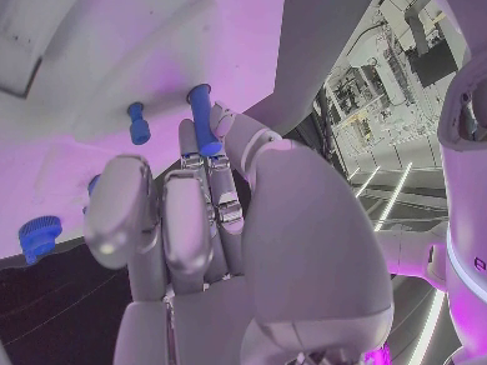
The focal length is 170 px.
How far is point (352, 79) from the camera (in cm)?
325.9
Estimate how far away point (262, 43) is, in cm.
12.8
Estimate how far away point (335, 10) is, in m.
0.134
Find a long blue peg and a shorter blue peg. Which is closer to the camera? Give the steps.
Long blue peg: pixel (204, 120), depth ≈ 12.1 cm
Shorter blue peg: pixel (137, 123), depth ≈ 8.9 cm
Comparison: 8.9 < 12.1
Closer: shorter blue peg
